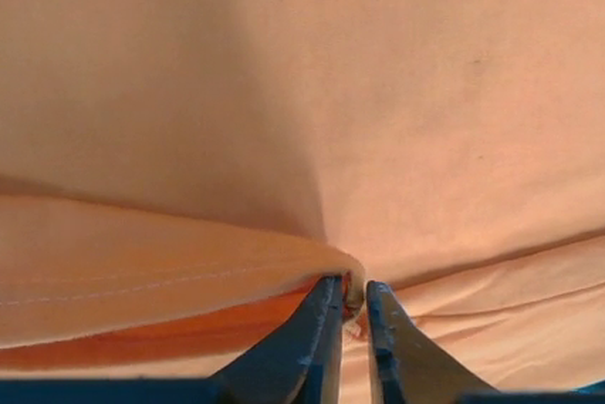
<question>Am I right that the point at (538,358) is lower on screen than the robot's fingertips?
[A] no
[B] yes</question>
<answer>[B] yes</answer>
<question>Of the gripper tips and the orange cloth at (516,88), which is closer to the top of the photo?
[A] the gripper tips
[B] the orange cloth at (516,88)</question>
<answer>[B] the orange cloth at (516,88)</answer>
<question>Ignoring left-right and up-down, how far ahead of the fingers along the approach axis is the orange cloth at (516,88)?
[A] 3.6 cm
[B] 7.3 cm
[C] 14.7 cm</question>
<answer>[B] 7.3 cm</answer>
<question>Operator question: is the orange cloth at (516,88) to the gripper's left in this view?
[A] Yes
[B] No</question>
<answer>[B] No</answer>
